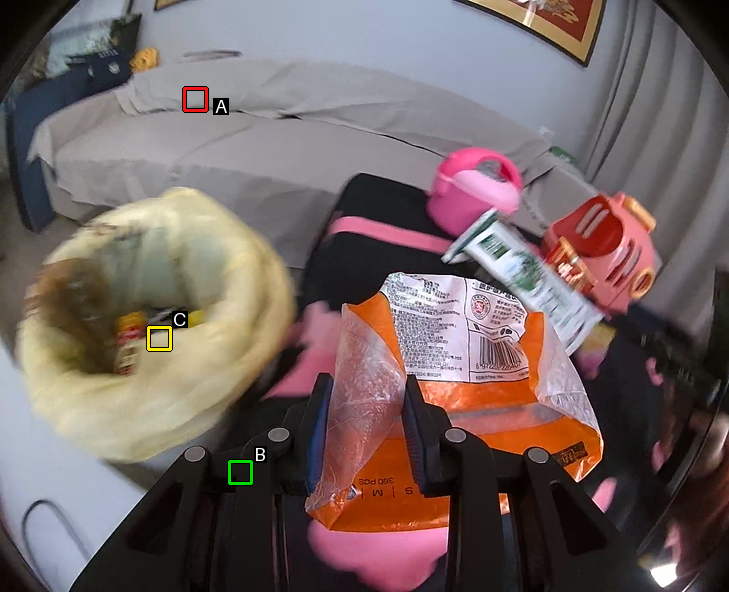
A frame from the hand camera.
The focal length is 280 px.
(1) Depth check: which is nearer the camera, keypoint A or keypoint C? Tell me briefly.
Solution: That would be keypoint C.
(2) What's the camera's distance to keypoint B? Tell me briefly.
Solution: Estimated at 5.8 cm.
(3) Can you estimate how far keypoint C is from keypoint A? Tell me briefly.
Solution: About 142.6 cm, straight-line.
